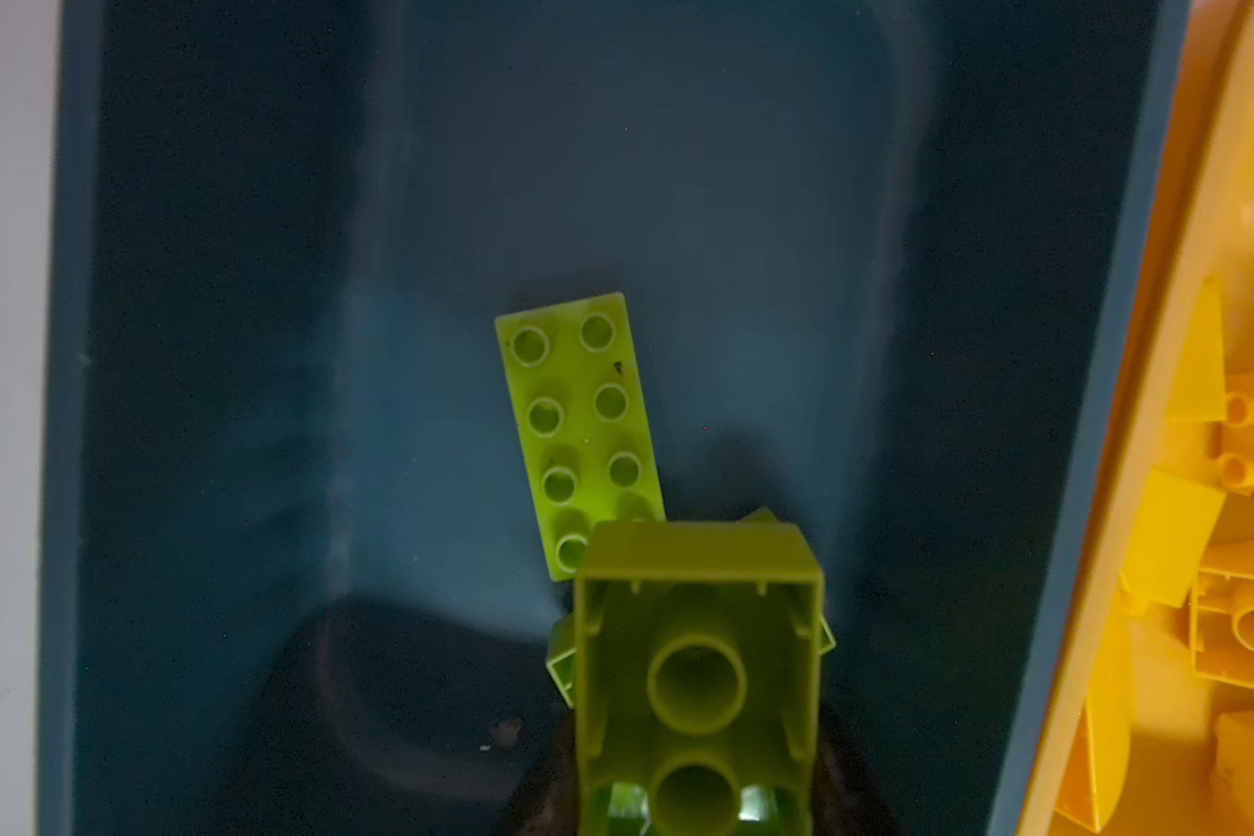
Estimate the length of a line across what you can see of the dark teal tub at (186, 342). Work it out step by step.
Actual span ≈ 16.6 cm
Edge pixels: (46, 413), (1108, 413)
Span in pixels = 1108 − 46 = 1062 px
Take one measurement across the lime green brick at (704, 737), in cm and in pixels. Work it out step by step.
Actual span ≈ 3.1 cm
Edge pixels: (577, 737), (815, 737)
Span in pixels = 815 − 577 = 238 px
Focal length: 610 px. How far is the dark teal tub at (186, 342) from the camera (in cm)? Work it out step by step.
Distance = focal length × actual span / span in pixels = 610 × 16.6 / 1062 = 9.5 cm
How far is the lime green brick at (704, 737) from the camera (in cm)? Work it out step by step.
Distance = focal length × actual span / span in pixels = 610 × 3.1 / 238 = 7.9 cm
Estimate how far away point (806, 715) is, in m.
0.08
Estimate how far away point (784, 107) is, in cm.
15.4
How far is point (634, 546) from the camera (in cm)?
8.7
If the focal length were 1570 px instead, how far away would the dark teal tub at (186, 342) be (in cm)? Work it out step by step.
Distance = focal length × actual span / span in pixels = 1570 × 16.6 / 1062 = 24.5 cm
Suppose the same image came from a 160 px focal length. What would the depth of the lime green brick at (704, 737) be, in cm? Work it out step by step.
Distance = focal length × actual span / span in pixels = 160 × 3.1 / 238 = 2.1 cm
